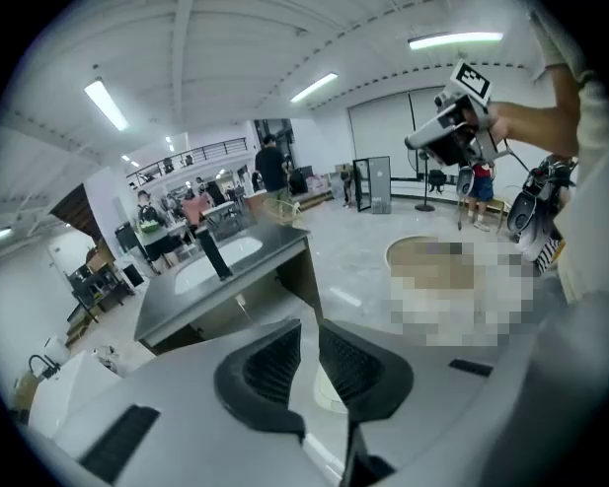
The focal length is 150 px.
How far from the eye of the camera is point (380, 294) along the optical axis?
114.1 centimetres

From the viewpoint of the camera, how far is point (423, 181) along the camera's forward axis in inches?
109.79

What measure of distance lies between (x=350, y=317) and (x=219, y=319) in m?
0.957

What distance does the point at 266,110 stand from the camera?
2.888m

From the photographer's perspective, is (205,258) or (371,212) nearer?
(205,258)

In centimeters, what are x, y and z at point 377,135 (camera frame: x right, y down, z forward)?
(181.3, -271.5, 300.9)

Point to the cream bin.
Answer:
[328,390]

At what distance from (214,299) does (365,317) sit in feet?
3.302

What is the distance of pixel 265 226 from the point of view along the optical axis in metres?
0.913

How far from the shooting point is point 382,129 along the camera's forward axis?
9.326 feet

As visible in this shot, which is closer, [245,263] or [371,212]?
[245,263]

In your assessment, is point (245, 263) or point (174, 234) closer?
point (245, 263)

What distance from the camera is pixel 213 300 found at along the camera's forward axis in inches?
17.67

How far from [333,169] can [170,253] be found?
488.1 cm

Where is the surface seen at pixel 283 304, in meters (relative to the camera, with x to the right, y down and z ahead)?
(-0.151, 0.442, 1.025)

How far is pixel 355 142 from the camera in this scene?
3499 mm

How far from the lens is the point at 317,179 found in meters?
4.417

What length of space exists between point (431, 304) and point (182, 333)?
4.891 ft
